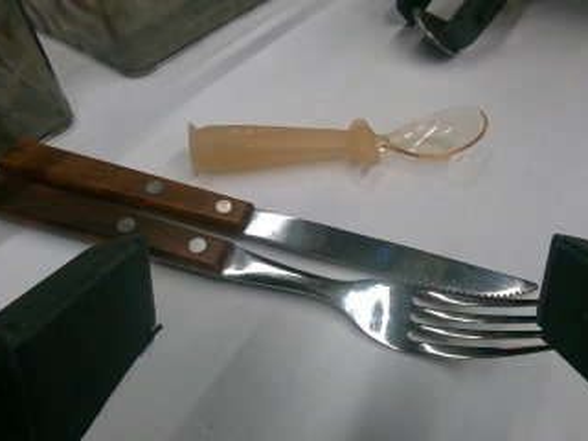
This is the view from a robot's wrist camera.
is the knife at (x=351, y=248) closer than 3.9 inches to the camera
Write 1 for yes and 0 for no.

0

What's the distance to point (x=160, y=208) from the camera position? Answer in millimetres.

145

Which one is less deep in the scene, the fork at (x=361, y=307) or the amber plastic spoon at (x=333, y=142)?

fork

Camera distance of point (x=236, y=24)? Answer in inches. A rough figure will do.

10

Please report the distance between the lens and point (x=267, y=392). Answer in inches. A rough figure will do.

5

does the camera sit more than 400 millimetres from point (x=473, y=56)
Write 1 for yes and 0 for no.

0

